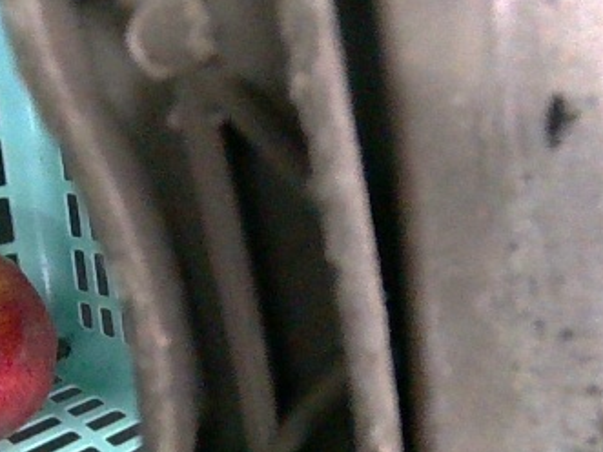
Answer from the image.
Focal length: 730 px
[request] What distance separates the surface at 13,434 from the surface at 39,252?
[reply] 8.8 centimeters
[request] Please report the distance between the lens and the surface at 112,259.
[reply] 7.6 centimeters
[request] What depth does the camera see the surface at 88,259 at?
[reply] 32.1 centimeters
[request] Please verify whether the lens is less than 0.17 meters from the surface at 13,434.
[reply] no
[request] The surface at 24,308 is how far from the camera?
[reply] 26.3 centimeters
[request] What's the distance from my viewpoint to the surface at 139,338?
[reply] 7.6 centimeters
